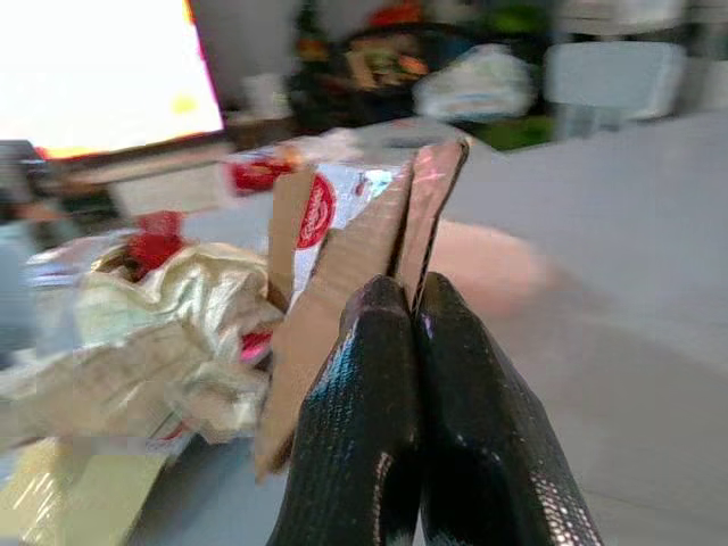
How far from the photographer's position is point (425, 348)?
7.1cm

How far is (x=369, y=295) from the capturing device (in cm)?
8.3

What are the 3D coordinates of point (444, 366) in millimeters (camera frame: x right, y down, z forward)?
(11, 14, 66)

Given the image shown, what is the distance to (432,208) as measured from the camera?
0.319 ft

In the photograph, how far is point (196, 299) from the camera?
8.47 inches

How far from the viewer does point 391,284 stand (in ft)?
0.298

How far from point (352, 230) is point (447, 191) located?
52 millimetres

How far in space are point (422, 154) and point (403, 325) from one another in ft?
0.165

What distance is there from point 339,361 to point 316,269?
102 millimetres

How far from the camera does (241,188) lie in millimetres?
1107

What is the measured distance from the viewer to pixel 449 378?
0.211 feet

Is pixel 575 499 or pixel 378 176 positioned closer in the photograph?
pixel 575 499

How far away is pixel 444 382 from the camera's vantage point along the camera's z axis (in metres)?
0.064

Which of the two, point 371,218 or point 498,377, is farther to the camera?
point 371,218

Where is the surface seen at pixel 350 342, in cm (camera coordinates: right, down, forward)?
(-0.2, 1.1, 6.8)

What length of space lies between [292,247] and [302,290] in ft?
0.075

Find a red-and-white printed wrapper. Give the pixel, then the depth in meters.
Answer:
(324, 205), 0.175 meters
